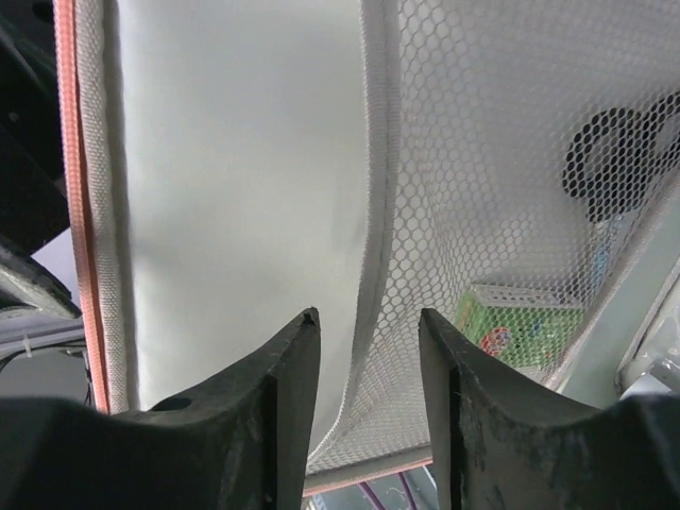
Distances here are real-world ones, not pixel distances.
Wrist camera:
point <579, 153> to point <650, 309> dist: 7 inches
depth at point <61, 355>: 29 inches
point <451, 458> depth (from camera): 3 inches
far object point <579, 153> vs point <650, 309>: point <650, 309>
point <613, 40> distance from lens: 6 inches
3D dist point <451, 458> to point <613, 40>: 6 inches
